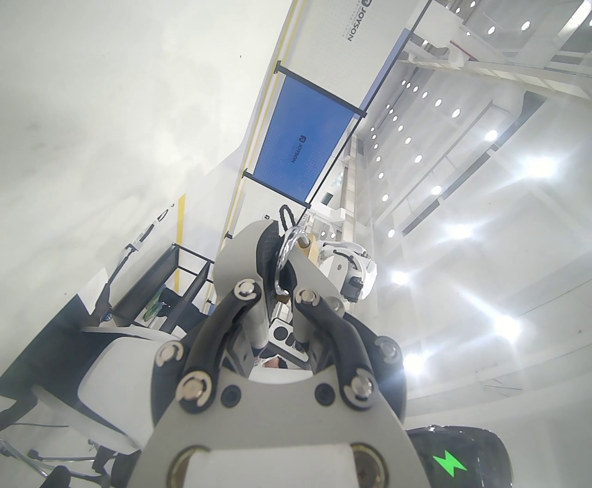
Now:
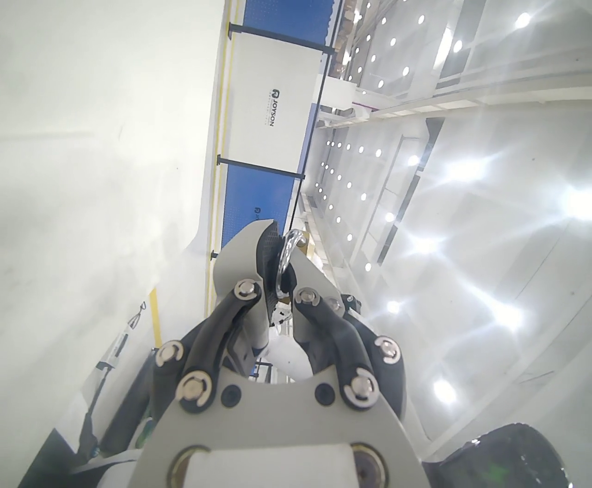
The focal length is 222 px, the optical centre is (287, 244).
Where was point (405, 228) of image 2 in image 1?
[447, 207]
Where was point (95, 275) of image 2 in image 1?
[135, 161]
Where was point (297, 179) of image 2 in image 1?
[356, 116]
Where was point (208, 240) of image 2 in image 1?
[244, 158]
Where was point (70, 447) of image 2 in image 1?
[86, 309]
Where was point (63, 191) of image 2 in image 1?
[113, 45]
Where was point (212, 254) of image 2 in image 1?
[244, 172]
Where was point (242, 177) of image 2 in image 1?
[297, 95]
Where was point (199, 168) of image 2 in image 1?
[262, 66]
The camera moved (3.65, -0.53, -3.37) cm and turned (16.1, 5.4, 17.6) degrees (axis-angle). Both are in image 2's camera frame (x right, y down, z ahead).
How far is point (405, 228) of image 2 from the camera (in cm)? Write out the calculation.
Match in image 1: (447, 207)
Lens distortion: small
With the camera's turn undone = (447, 207) rotated by (-16.1, -5.4, -17.6) degrees = (405, 230)
Shift in y = 230 - 228 = 2 px, too small to triangulate
Estimated depth ≈ 603.8 cm
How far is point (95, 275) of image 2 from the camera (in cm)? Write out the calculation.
Match in image 1: (135, 161)
Lens distortion: too large to triangulate
Estimated depth ≈ 26.0 cm
